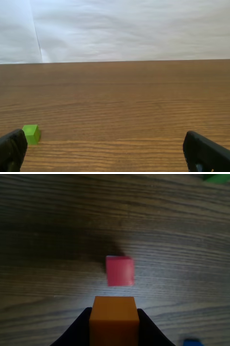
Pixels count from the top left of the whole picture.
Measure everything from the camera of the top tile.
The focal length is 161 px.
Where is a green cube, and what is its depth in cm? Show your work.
Location: (31, 133)
Endpoints: (29, 124), (35, 144)
Apparent size = √((35 − 29)² + (144 − 124)²) = 21 px
Actual size ≈ 3.9 cm
Distance = focal length × actual size ÷ apparent size = 161 × 3.9 ÷ 21 = 29.9 cm
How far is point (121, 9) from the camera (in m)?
0.54
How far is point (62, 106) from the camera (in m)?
0.40
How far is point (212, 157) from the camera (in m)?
0.07
